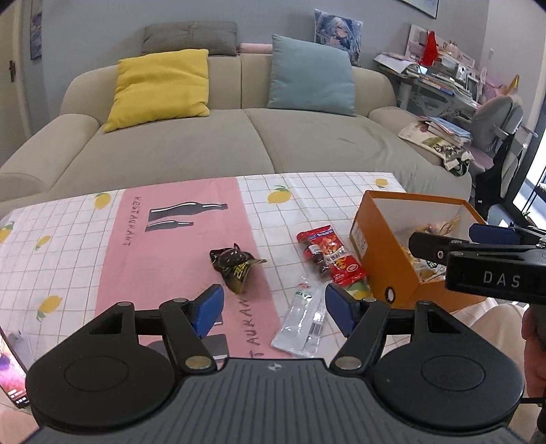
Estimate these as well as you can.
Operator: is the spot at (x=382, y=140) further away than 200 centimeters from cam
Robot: No.
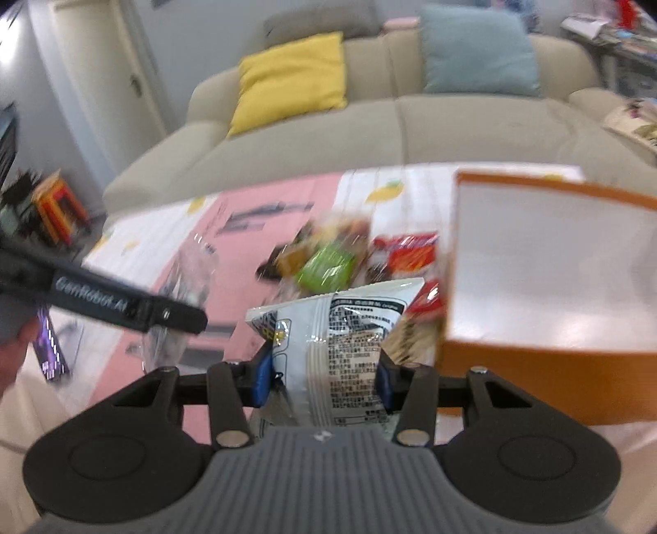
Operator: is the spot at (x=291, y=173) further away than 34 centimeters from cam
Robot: Yes.
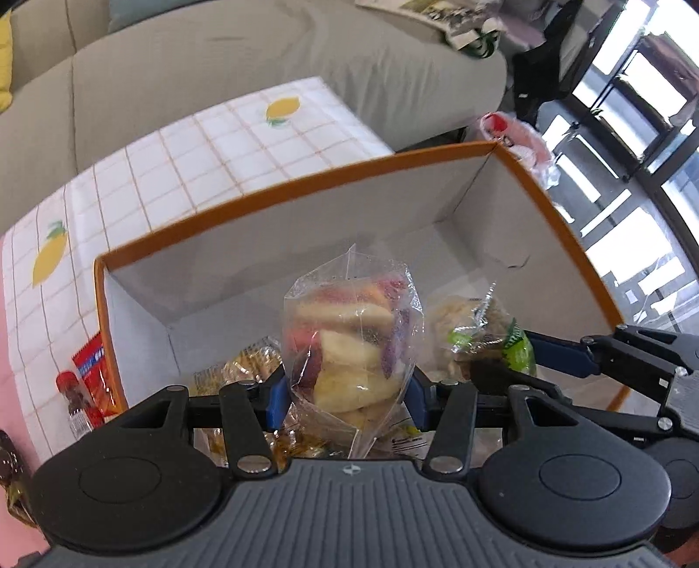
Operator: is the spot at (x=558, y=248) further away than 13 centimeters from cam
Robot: Yes.
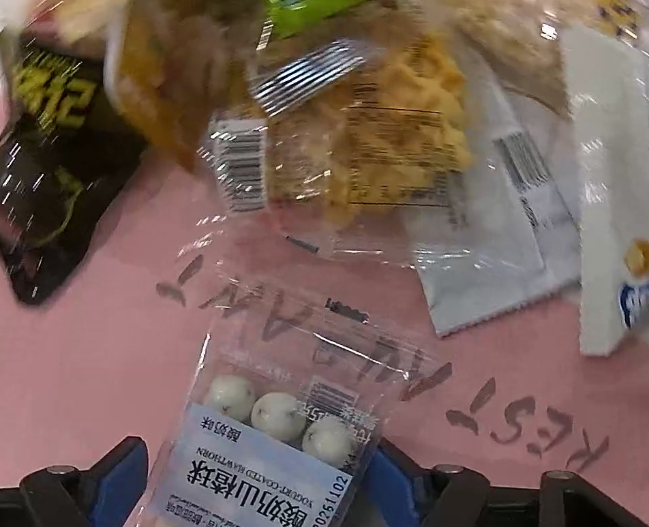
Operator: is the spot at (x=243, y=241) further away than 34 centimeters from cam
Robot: No.
